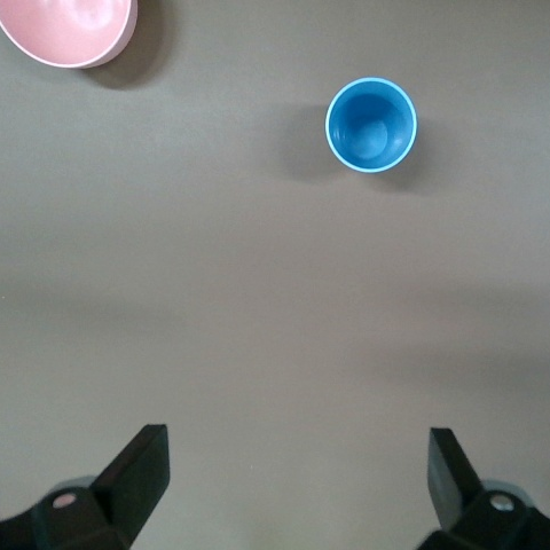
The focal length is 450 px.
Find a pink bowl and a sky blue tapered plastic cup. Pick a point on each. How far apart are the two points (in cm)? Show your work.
Pink bowl: at (62, 33), depth ≈ 45.2 cm
Sky blue tapered plastic cup: at (370, 115), depth ≈ 46.5 cm
Offset in the image plane ≈ 32.8 cm
Depth offset = 46.5 − 45.2 = 1.3 cm
Straight-line distance = √(offset in the image plane² + depth offset²) = √(32.8² + 1.3²) = 32.8 cm
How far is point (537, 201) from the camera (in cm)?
49.3
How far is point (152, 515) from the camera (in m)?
0.599
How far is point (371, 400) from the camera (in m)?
0.551
